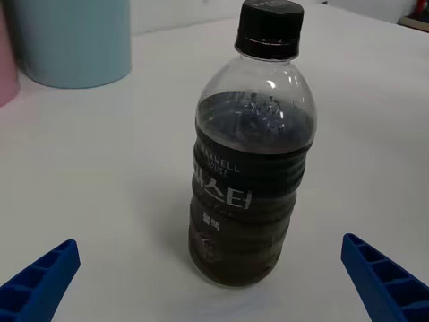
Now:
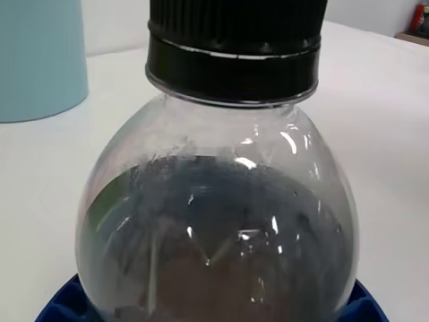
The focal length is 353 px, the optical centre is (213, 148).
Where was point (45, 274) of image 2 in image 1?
[126, 181]
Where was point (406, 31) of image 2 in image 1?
[410, 15]
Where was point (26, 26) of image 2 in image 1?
[94, 13]
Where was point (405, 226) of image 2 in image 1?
[371, 164]
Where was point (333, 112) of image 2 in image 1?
[328, 85]
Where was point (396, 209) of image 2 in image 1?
[367, 153]
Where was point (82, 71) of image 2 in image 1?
[129, 48]
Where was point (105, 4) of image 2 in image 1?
out of view
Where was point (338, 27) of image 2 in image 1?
[341, 12]
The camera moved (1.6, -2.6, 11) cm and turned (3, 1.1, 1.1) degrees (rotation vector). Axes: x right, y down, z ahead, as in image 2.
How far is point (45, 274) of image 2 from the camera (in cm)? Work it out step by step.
Match in image 1: (126, 181)
Lens distortion: small
Without the rotation = (126, 181) rotated by (-3, -1.1, -1.1) degrees = (119, 202)
Disparity in x = 119 - 45 = 74 px
Pixels from centre = 119 - 213 = -94 px
Depth = (focal length * move right - pixels from centre * move ahead) / disparity = (353 * 1.6 - (-94) * 11) / 74 = (564.8 - (-1034)) / 74 = 1598.8 / 74 = 21.6 cm
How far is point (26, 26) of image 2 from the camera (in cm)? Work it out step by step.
Match in image 1: (94, 13)
Lens distortion: small
Without the rotation = (94, 13) rotated by (-3, -1.1, -1.1) degrees = (86, 35)
Disparity in x = 86 - 26 = 60 px
Pixels from centre = 86 - 213 = -127 px
Depth = (focal length * move right - pixels from centre * move ahead) / disparity = (353 * 1.6 - (-127) * 11) / 60 = (564.8 - (-1397)) / 60 = 1961.8 / 60 = 32.7 cm
